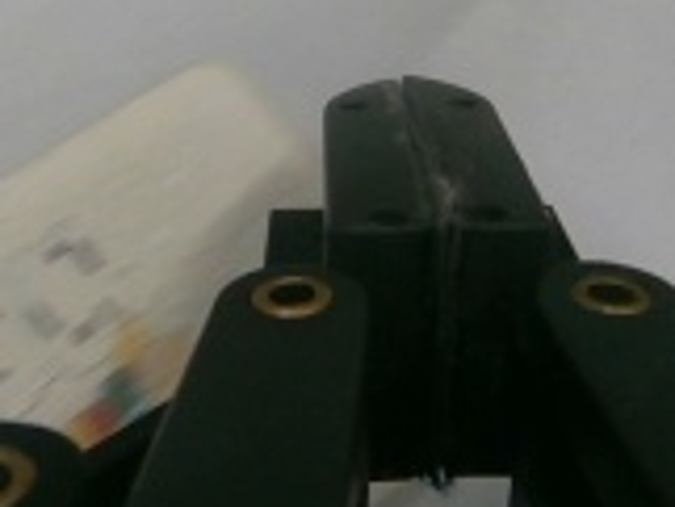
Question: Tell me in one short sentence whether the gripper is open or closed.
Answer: The gripper is closed, with its two fingers pressed together.

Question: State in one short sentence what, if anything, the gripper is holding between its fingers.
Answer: The gripper isn't visibly holding anything.

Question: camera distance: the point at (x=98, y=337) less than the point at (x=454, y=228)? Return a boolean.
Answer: False

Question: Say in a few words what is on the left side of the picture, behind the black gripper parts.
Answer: A blurry cream-white object with colored patches

